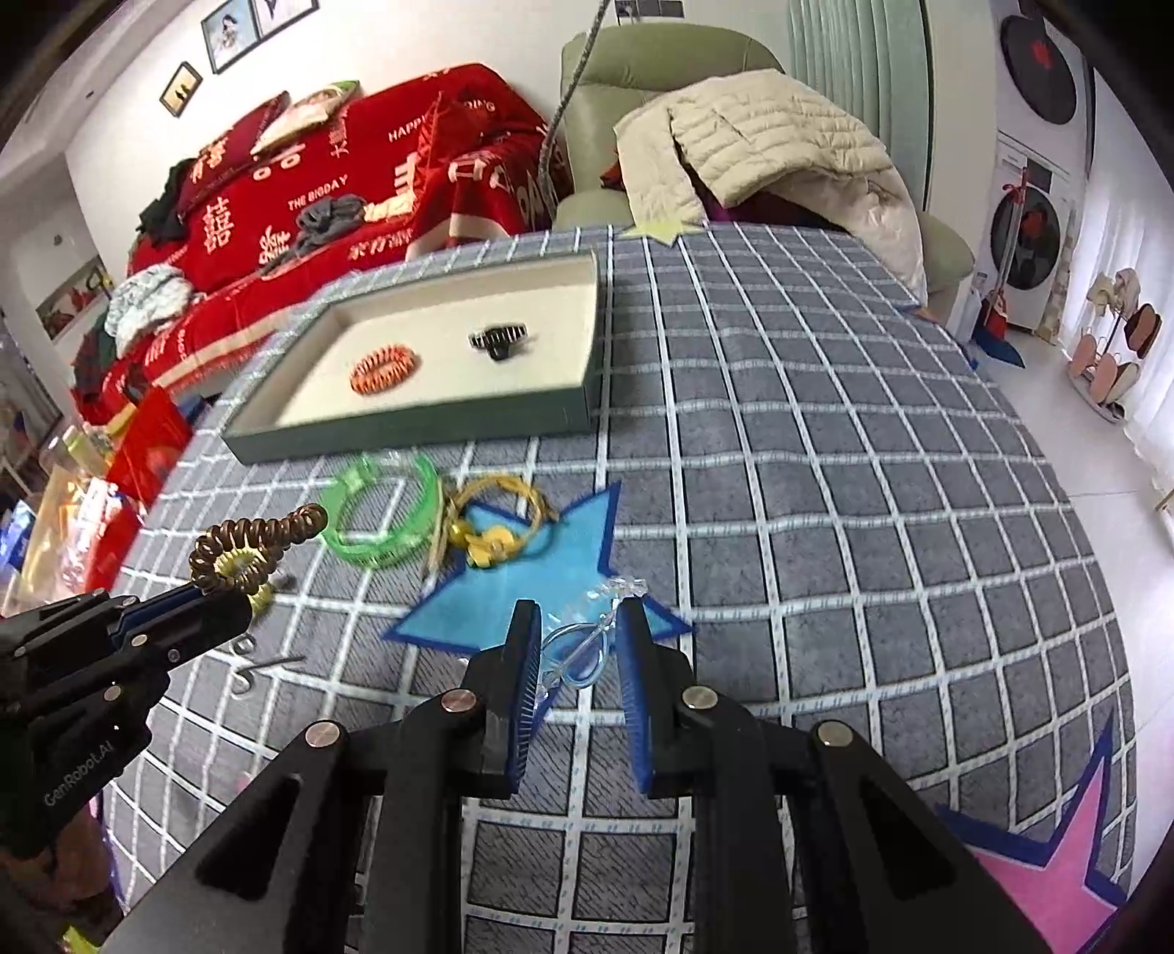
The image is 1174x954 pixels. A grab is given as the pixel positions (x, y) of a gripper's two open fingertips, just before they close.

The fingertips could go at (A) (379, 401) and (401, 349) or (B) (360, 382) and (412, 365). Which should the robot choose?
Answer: A

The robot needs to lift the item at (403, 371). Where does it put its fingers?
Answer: [[342, 398], [426, 352]]

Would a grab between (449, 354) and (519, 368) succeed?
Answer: No

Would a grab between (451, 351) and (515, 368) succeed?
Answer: No

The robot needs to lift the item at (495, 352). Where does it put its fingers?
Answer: [[453, 347], [540, 348]]

